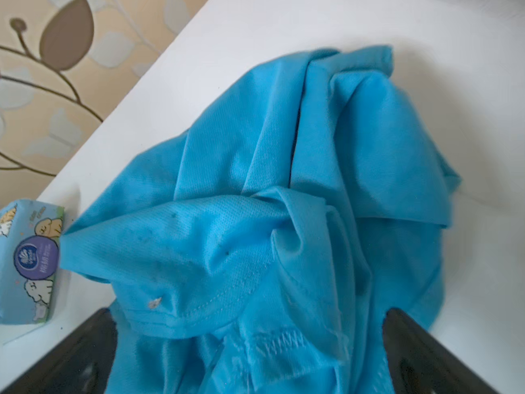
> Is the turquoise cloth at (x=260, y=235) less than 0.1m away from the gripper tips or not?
yes
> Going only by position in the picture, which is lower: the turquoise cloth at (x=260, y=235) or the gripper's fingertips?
the gripper's fingertips
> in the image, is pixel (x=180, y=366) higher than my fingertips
no
